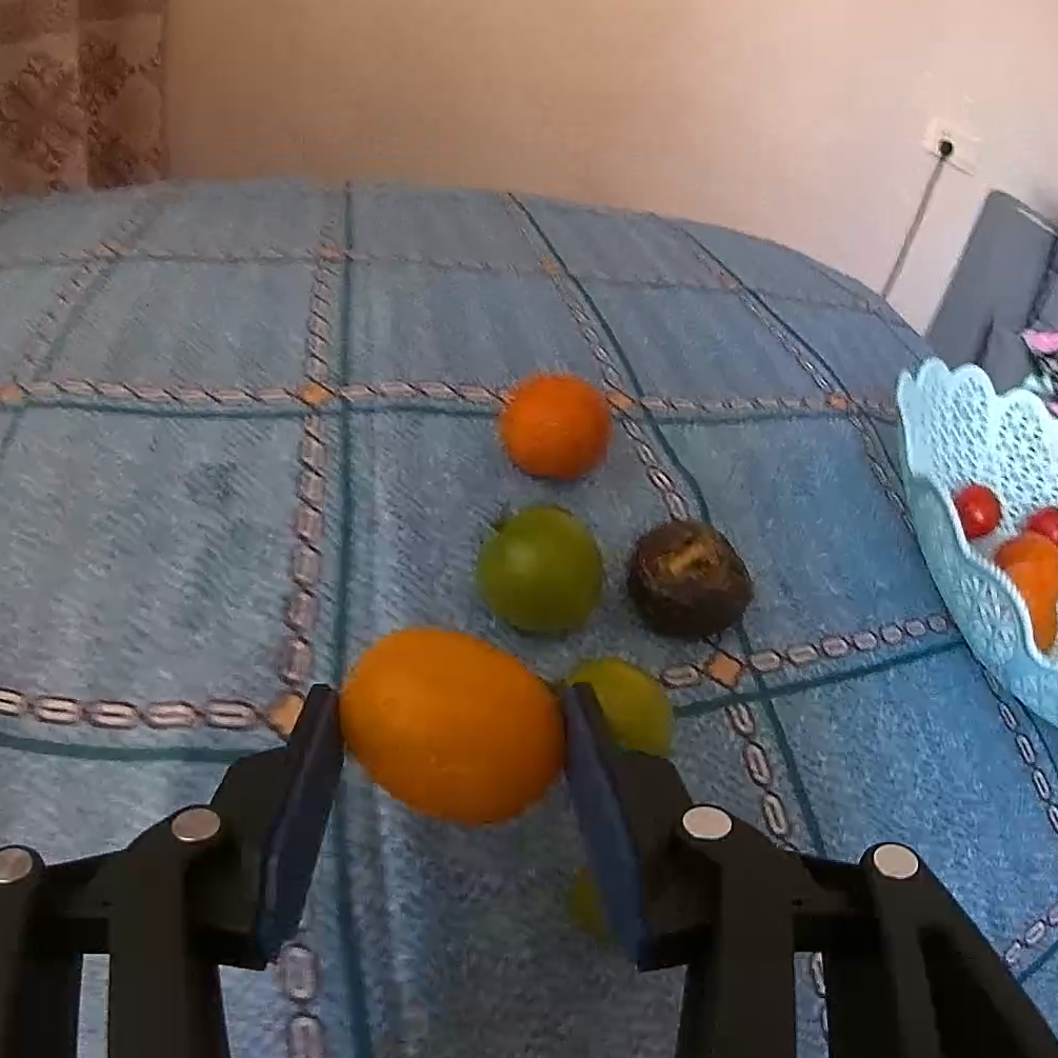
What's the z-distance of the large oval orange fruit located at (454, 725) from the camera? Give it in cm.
Roughly 10.9 centimeters from the viewpoint.

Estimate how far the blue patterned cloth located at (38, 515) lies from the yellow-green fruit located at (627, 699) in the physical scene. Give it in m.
Around 0.184 meters.

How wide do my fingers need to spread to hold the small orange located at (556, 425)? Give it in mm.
The small orange located at (556, 425): about 39 millimeters.

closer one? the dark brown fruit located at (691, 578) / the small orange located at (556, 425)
The dark brown fruit is nearer.

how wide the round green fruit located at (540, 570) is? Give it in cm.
That'd be about 3.5 centimeters.

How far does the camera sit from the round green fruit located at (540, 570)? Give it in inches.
Close to 6.6 inches.

